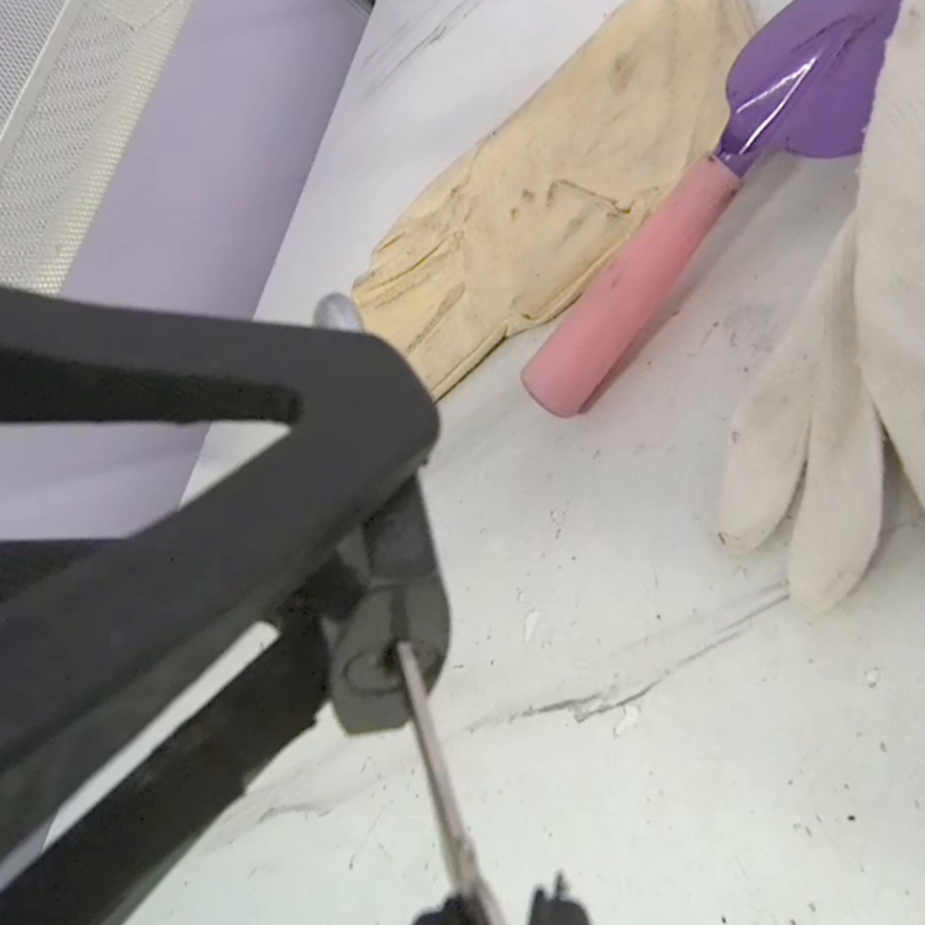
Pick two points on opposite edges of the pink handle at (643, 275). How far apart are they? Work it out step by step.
Physical size ≈ 9.8 cm
Edge pixels: (541, 403), (729, 170)
Size in pixels = sqrt((729 - 541)^2 + (403 - 170)^2) = 299 px
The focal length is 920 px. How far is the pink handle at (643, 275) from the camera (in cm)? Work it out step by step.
Depth = focal length * physical size / size in pixels = 920 * 9.8 / 299 = 30.2 cm
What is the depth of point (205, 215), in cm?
65.4
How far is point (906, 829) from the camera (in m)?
0.213
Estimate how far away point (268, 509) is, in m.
0.084
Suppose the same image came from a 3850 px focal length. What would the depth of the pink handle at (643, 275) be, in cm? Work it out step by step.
Depth = focal length * physical size / size in pixels = 3850 * 9.8 / 299 = 126.2 cm
